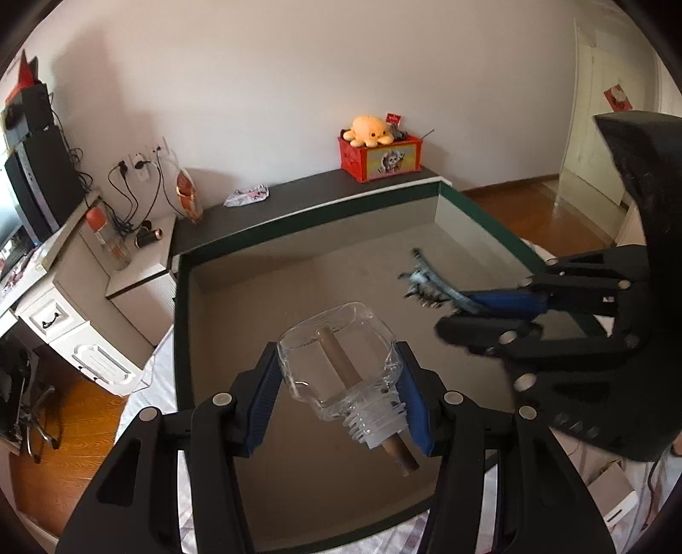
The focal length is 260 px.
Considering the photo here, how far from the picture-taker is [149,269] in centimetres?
73.6

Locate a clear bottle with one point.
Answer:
(341,362)

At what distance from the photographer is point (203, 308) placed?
209mm

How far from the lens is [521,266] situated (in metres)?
0.185

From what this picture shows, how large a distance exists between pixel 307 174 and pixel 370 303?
1.062m

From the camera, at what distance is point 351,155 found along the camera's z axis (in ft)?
3.387

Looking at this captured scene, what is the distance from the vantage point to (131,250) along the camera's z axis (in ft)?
2.664

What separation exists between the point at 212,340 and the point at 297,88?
1.061 meters

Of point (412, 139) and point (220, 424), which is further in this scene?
point (412, 139)

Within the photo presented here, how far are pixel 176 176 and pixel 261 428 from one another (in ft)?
3.696

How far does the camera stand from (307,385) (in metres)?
0.099

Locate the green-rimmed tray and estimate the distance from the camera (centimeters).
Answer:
[307,217], 23.1 centimeters

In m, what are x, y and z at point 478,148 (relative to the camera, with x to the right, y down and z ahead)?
(0.960, -0.881, 1.398)

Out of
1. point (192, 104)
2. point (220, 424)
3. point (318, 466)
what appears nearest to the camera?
point (220, 424)

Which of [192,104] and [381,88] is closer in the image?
[192,104]

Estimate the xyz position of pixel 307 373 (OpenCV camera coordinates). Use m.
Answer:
(-0.011, 0.038, 0.103)

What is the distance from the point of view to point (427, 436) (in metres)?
0.063

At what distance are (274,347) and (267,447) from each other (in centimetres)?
8.6

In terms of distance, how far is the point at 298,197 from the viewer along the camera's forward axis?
99.4cm
